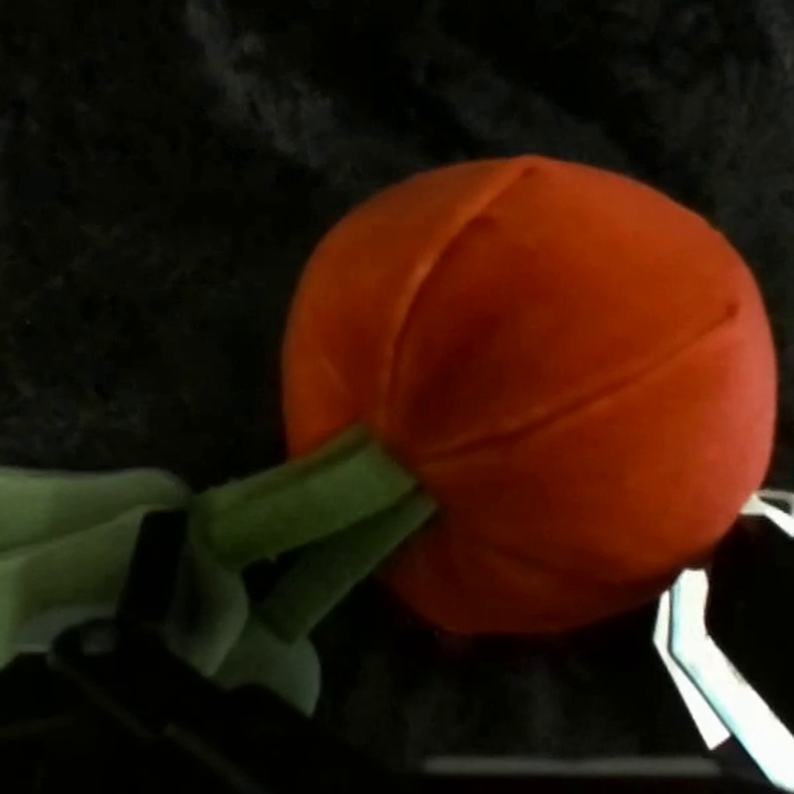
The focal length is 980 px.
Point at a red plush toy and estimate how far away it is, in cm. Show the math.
Location: (528, 324)
Edge pixels: (395, 187), (674, 575)
Apparent span = √((674 - 395)² + (575 - 187)²) = 478 px
True span ≈ 7.1 cm
Depth = focal length · true span / apparent span = 980 · 7.1 / 478 = 14.6 cm
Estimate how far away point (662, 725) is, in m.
0.197
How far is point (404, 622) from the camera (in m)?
0.195
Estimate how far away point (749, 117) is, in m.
0.203
